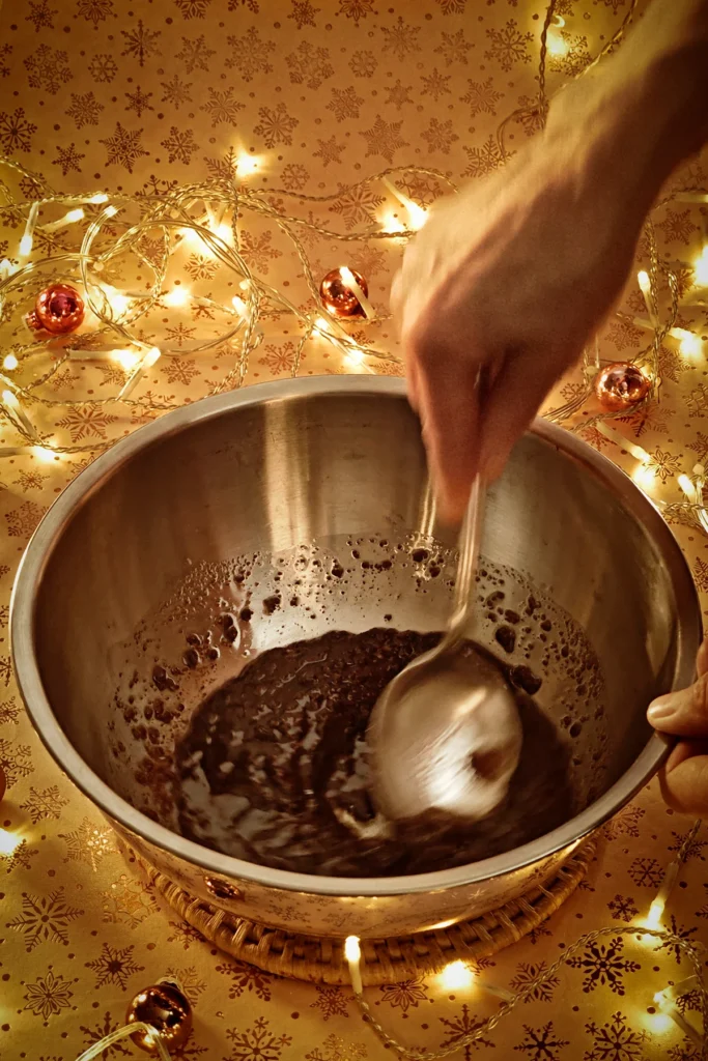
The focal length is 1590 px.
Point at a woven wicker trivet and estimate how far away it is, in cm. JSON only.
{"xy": [377, 951], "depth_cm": 57.3}
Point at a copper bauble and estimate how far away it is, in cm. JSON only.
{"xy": [162, 1015], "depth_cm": 54.8}
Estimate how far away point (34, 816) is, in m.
0.62
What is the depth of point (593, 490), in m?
0.64
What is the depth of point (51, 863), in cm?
60.7
